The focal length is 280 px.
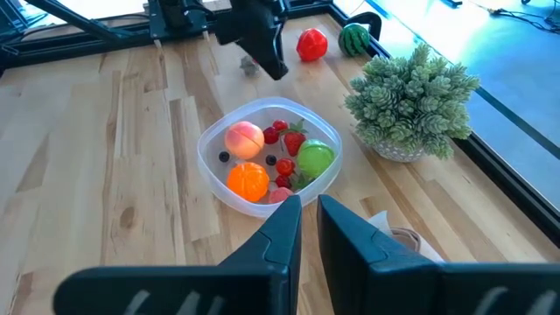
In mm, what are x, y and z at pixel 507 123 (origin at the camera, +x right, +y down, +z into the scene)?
(1485, -231, 1862)

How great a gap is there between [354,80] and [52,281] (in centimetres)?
44.3

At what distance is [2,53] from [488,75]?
2.806m

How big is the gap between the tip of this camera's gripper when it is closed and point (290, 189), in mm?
282

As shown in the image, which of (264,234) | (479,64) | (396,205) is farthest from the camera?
(479,64)

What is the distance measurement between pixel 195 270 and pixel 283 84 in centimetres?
56.1

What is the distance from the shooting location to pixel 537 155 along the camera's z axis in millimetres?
1678

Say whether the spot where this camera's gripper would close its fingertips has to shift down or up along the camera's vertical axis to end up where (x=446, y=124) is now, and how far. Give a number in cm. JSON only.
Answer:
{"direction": "up", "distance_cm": 5.8}

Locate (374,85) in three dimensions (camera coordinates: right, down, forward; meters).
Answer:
(0.119, -0.095, 0.367)

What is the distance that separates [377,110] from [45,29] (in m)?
0.829

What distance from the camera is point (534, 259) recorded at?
1.097 feet

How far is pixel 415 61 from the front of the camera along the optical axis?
35.1 cm

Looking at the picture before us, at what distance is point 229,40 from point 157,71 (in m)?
0.322

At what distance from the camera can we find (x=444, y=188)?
0.404 meters

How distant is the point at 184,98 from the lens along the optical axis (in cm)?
54.1

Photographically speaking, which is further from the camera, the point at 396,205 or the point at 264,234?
the point at 396,205

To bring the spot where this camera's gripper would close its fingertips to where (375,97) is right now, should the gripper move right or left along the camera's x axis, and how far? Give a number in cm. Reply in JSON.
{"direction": "right", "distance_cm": 10.3}

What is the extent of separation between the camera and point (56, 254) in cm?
34.1

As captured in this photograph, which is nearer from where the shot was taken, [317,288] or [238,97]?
[317,288]

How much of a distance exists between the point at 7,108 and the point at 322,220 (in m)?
0.691

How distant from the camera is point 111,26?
72.3 centimetres

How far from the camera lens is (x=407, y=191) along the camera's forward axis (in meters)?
0.401

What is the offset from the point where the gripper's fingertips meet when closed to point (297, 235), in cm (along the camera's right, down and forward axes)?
(-0.7, 0.2, -3.5)

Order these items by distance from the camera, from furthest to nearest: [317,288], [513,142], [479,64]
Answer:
[479,64] > [513,142] > [317,288]

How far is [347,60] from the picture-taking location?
24.86 inches

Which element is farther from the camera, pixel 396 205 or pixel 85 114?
pixel 85 114

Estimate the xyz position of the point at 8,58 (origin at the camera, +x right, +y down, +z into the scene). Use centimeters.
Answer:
(-59.0, -21.6, 60.7)
